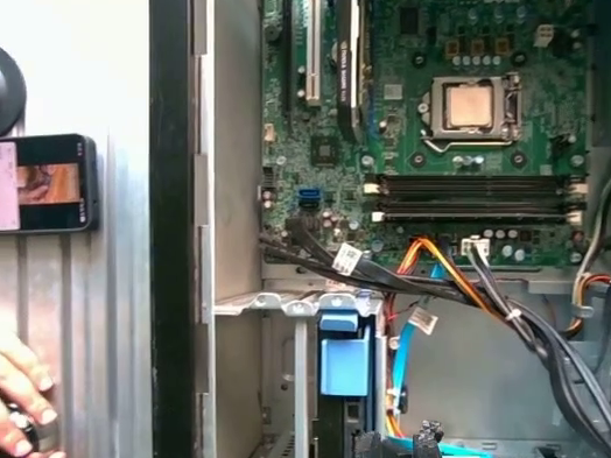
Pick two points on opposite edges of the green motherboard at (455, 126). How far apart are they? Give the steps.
Physical span ~ 24.5 cm
Edge pixels: (263, 124), (587, 128)
Span in pixels = sqrt((587 - 263)**2 + (128 - 124)**2) = 324 px
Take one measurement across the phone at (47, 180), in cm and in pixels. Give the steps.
Physical span ~ 7.8 cm
Edge pixels: (47, 135), (47, 232)
Span in pixels = 232 - 135 = 97 px
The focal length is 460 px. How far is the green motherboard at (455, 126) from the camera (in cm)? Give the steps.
Depth = focal length * physical span / span in pixels = 460 * 24.5 / 324 = 34.8 cm
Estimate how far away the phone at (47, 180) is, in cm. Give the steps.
Depth = focal length * physical span / span in pixels = 460 * 7.8 / 97 = 37.0 cm
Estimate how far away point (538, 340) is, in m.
0.29
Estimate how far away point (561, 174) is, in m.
0.34
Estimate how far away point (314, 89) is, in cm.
33.7
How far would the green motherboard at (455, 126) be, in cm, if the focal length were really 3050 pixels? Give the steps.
Depth = focal length * physical span / span in pixels = 3050 * 24.5 / 324 = 230.6 cm
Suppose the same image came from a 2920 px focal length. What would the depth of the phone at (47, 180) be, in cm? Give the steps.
Depth = focal length * physical span / span in pixels = 2920 * 7.8 / 97 = 234.8 cm
